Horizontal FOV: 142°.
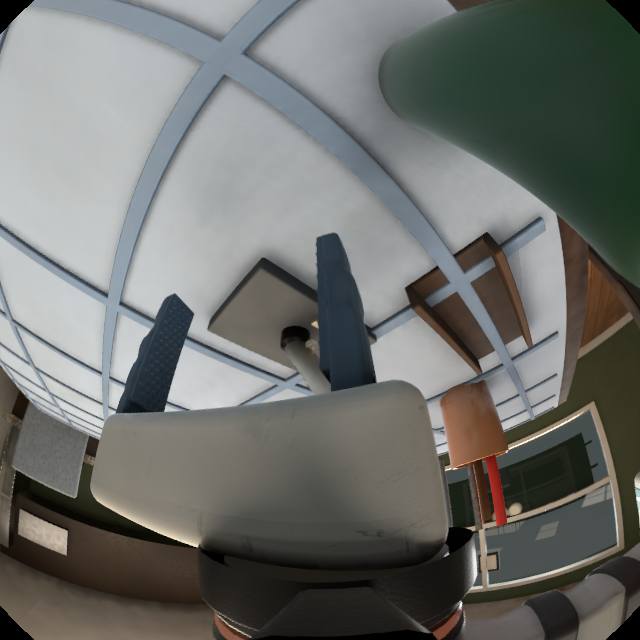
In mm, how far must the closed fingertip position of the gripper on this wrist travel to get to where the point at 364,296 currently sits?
103

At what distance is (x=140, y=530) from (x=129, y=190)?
164.11 inches

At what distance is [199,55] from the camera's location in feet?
0.24

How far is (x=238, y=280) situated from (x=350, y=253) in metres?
0.10

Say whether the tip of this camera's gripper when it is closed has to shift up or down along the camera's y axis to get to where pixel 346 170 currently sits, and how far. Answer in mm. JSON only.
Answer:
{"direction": "up", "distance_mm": 58}

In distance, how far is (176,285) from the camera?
209 millimetres

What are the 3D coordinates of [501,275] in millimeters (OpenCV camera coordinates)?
(161, -40, 188)

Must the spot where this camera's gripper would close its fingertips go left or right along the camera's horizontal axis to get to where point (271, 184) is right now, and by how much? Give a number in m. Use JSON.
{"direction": "left", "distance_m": 0.032}

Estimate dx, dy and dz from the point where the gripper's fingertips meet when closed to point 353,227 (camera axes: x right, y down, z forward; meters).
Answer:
(0.023, -0.031, 0.042)

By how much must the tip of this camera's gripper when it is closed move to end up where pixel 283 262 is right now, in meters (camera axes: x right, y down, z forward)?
(-0.029, -0.010, 0.064)

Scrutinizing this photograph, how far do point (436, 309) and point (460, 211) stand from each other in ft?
0.34

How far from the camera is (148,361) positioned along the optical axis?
115mm

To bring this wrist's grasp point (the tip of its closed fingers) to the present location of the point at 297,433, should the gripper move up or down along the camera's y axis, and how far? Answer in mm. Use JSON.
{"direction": "down", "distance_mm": 60}

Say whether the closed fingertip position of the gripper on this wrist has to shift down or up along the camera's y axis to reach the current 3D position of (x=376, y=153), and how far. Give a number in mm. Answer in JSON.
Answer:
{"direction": "up", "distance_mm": 67}

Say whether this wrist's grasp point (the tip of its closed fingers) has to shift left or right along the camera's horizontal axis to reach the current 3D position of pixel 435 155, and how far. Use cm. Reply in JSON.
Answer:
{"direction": "right", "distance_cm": 7.3}

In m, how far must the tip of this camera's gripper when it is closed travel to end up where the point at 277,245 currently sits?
0.07

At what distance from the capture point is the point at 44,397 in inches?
22.61

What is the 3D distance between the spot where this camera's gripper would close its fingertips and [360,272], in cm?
8.0

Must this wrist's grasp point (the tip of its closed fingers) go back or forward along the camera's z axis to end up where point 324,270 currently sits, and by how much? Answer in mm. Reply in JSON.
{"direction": "back", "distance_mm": 29}

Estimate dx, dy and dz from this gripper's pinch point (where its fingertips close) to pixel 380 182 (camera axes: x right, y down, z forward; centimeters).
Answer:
(3.7, -5.1, 1.0)
